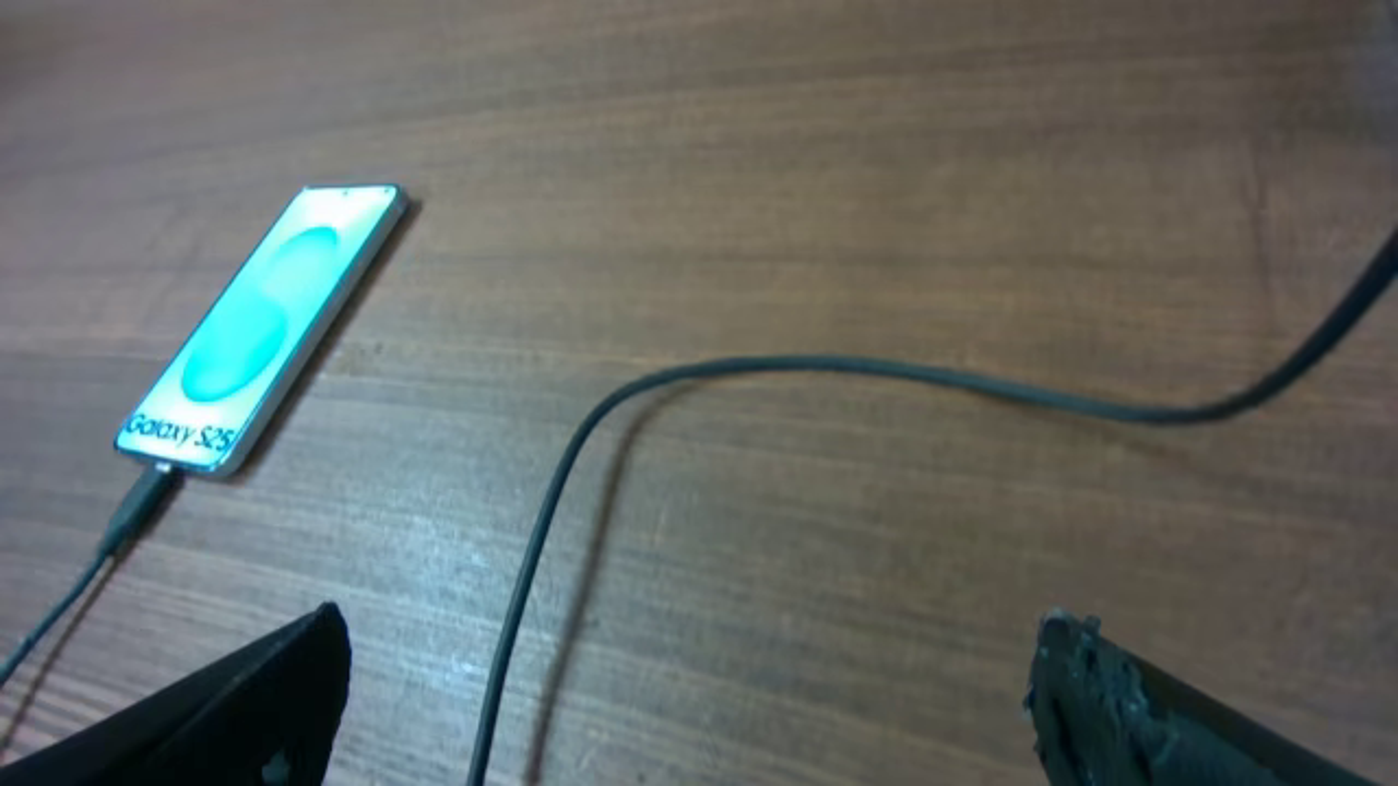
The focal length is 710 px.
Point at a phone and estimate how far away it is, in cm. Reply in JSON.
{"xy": [202, 415], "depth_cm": 26.8}
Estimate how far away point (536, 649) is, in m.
0.191
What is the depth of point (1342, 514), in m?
0.158
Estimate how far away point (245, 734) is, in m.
0.073
